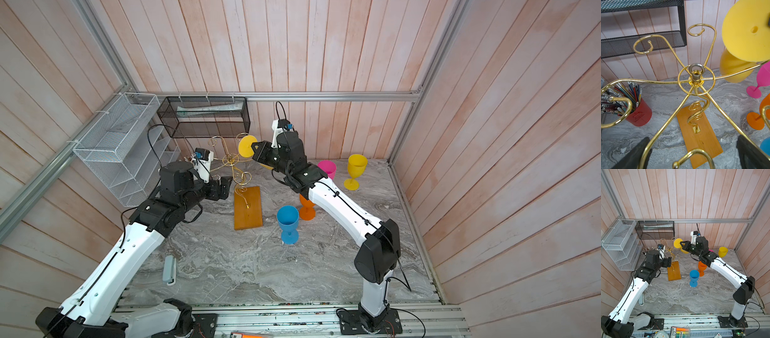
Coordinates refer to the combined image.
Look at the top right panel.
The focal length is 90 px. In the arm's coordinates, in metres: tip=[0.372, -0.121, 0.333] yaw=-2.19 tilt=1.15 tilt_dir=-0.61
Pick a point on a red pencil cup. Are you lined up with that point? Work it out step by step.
Red pencil cup: pixel (639, 115)
Where the gripper would land if lowered straight down: (694, 162)
Gap right in the picture: about -0.211 m
Gap up in the picture: about 0.134 m
Picture right, in the arm's axes = (cos(yaw), sin(yaw)) = (cos(-2.19), sin(-2.19)) = (-0.580, -0.814)
Picture up, in the arm's axes = (-sin(yaw), cos(yaw)) = (0.814, -0.580)
Move = gap right * picture right + gap up * picture up = -0.211 * (-0.580, -0.814) + 0.134 * (0.814, -0.580) = (0.231, 0.094) m
Goal = tip + move = (0.372, -0.121) + (0.231, 0.094) = (0.603, -0.027) m
Length of the move = sqrt(0.231^2 + 0.094^2) = 0.249 m
Lined up (within 0.02 m)? 0.249 >= 0.02, so no
